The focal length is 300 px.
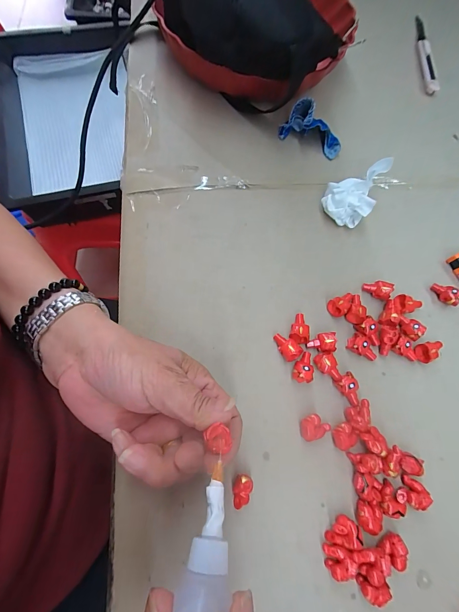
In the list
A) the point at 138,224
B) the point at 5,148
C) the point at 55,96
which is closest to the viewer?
the point at 138,224

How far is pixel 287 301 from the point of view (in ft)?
0.90

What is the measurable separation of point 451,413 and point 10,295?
371 millimetres

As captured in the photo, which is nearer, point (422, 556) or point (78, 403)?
point (78, 403)

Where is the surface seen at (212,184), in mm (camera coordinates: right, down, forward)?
(-17, -127, 313)

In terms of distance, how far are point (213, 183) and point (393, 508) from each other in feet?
1.06

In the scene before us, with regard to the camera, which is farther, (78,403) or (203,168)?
(203,168)

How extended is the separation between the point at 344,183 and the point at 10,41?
2.473 ft

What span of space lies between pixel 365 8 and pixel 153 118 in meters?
0.57

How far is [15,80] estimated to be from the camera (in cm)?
64.8

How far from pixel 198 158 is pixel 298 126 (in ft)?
0.41

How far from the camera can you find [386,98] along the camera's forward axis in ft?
1.46

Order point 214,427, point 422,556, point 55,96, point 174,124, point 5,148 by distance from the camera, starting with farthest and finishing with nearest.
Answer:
point 55,96 → point 5,148 → point 174,124 → point 422,556 → point 214,427

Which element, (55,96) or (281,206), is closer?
(281,206)

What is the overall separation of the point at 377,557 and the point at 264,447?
0.322 ft

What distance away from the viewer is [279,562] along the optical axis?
8.35 inches

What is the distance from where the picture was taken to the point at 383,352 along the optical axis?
261 millimetres

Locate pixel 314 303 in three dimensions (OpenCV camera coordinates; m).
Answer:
(0.078, -0.003, 0.272)

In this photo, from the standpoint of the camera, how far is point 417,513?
8.98 inches

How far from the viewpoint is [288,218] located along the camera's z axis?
30.5cm

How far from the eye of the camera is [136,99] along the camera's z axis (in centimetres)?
35.3

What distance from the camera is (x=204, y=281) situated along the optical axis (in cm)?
28.2

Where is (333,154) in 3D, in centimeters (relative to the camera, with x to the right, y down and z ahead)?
(11.9, -17.3, 34.1)
